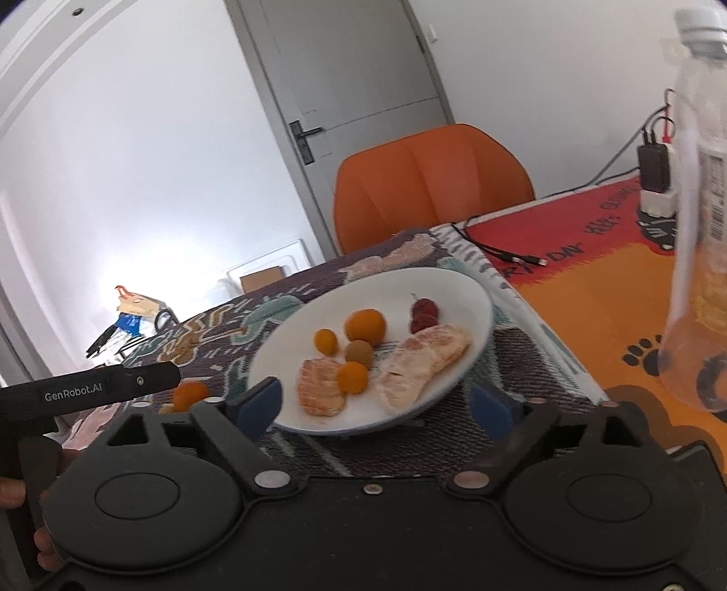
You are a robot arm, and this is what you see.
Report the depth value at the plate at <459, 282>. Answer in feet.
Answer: 0.9 ft.
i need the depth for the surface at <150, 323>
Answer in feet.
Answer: 5.3 ft.
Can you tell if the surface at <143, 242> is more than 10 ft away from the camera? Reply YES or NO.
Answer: NO.
